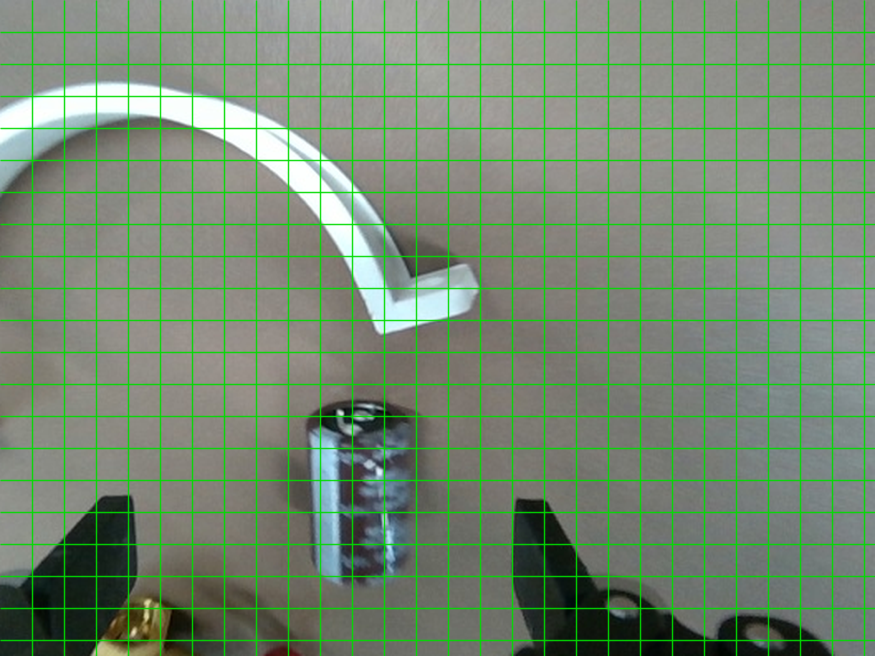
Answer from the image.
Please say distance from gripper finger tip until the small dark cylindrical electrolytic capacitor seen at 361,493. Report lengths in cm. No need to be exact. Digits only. 2
